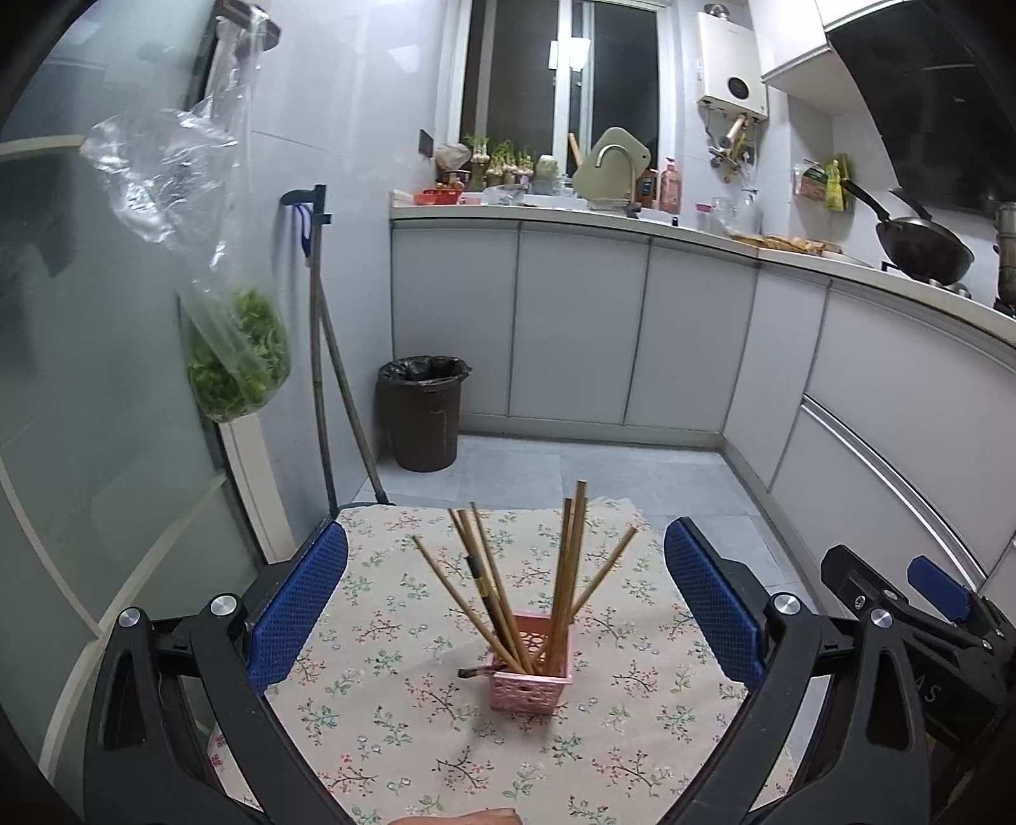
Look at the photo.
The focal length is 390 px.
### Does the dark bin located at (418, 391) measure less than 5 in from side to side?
No

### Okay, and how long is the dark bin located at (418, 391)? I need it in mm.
369 mm

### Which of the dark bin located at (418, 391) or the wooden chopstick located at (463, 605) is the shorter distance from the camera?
The wooden chopstick

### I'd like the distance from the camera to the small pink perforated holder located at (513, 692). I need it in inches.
12.0 in

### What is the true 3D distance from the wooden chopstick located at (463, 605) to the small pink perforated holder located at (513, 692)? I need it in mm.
113 mm

